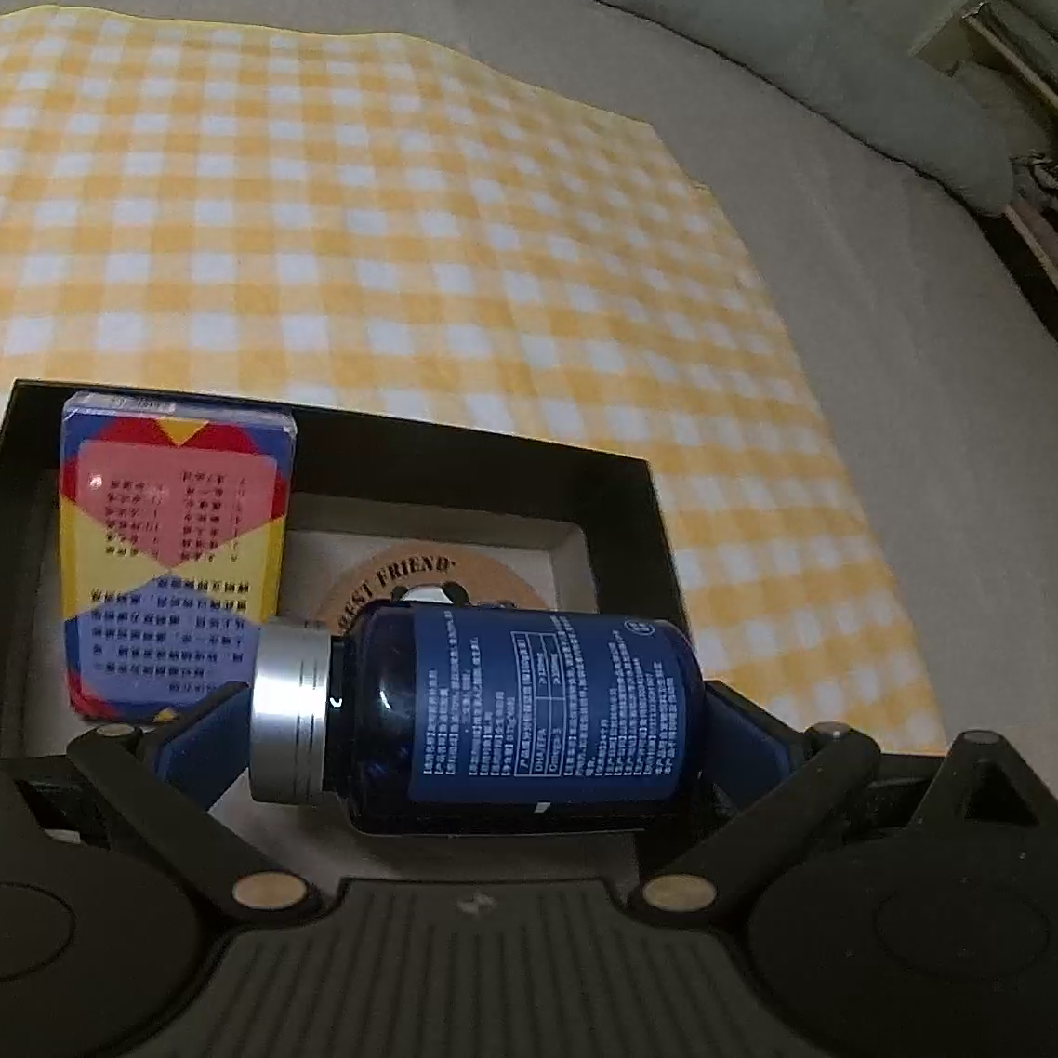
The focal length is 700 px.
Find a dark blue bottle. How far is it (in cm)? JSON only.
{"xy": [463, 720], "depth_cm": 12.2}
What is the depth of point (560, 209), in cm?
39.8
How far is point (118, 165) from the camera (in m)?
0.282
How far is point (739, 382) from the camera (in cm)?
40.4
